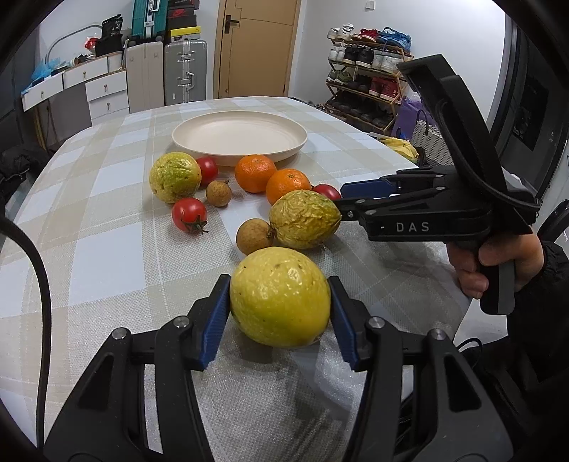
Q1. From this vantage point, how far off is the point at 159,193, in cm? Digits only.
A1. 19.9

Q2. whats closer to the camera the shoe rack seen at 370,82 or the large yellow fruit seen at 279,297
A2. large yellow fruit

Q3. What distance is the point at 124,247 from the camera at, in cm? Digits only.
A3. 17.3

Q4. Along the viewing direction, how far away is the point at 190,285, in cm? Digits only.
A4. 15.9

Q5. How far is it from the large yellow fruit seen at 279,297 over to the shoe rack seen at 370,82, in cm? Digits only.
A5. 207.6

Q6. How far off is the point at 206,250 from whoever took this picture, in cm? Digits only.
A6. 18.8

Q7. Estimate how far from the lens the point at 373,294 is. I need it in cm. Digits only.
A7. 17.2

